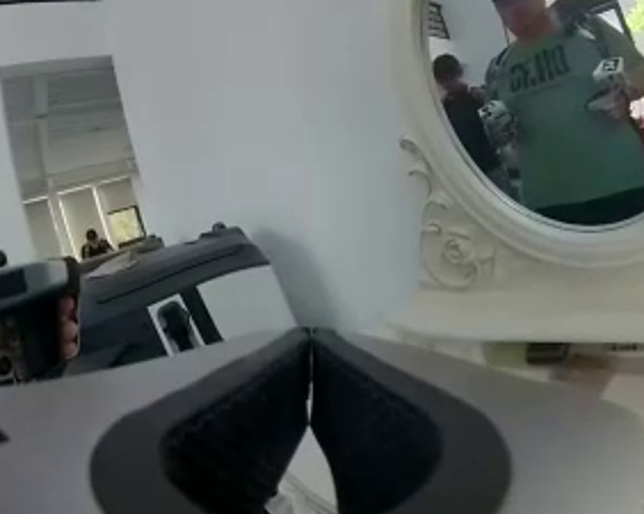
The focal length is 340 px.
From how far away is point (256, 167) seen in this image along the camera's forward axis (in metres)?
1.033

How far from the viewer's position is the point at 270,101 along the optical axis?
86.9 centimetres

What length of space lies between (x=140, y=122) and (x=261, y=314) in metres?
1.626

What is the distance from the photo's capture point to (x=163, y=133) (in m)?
1.556

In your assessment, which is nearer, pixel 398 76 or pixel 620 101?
pixel 620 101

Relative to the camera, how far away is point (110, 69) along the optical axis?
2176 mm

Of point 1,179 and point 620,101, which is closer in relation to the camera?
point 620,101

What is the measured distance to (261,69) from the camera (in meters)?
0.846

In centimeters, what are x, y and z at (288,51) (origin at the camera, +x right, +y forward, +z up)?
(-8.1, 74.6, 50.4)

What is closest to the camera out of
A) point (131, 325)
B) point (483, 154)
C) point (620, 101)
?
point (620, 101)

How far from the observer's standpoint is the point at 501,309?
1.887 feet

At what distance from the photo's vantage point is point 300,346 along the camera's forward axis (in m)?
0.105

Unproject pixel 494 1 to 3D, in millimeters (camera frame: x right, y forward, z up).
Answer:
(292, 426, 397)

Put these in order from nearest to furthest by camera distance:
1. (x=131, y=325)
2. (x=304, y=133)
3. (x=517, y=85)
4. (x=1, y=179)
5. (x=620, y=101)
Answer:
(x=620, y=101)
(x=517, y=85)
(x=131, y=325)
(x=304, y=133)
(x=1, y=179)

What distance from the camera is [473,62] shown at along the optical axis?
0.501m

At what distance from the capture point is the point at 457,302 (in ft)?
2.137

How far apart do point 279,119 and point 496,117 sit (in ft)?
1.851

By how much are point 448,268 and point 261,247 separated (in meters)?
0.700

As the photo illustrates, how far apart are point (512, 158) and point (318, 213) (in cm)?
50.4

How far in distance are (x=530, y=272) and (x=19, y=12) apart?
311.9 cm

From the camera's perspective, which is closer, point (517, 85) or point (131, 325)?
point (517, 85)

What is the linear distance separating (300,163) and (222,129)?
1.386 ft

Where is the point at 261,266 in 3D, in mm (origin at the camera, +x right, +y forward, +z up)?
(-156, 903, -26)
